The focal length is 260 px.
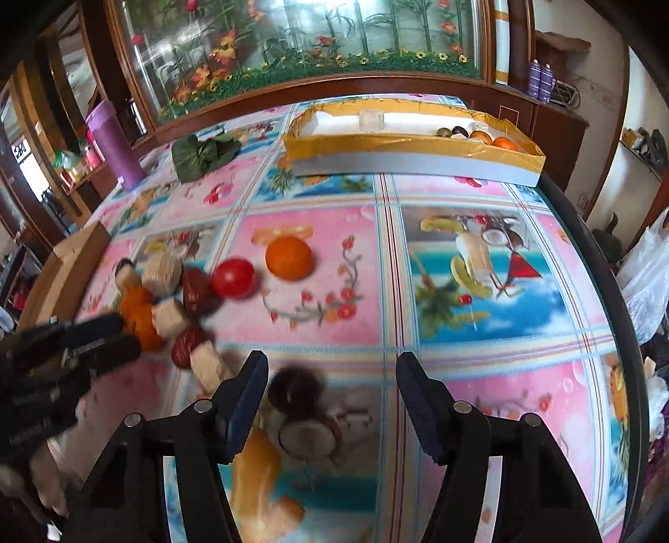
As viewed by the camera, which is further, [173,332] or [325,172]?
[325,172]

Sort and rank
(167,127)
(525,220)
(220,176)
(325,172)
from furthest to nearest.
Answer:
(167,127), (220,176), (325,172), (525,220)

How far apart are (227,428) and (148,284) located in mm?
164

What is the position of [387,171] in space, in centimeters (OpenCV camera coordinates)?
(5.9, -12.0, 24.1)

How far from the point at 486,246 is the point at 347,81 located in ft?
3.66

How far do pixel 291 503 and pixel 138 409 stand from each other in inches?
5.03

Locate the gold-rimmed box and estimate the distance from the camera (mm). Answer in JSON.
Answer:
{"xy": [414, 144], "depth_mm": 205}

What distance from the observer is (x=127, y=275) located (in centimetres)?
17.5

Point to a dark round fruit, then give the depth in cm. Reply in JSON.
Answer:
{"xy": [295, 391], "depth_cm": 13.4}

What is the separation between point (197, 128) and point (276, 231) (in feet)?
4.32

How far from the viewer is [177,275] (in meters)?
0.19

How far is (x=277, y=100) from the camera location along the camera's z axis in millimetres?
944

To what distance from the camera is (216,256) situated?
20.8 cm

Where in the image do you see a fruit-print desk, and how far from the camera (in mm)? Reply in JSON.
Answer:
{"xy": [481, 196], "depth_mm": 208}

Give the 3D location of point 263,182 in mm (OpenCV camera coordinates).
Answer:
(-77, -121, 270)

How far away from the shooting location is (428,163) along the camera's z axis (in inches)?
8.78

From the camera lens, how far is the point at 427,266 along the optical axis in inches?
6.70

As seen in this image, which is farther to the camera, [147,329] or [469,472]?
[147,329]

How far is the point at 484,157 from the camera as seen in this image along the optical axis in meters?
0.20

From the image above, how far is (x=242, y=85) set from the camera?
0.91m
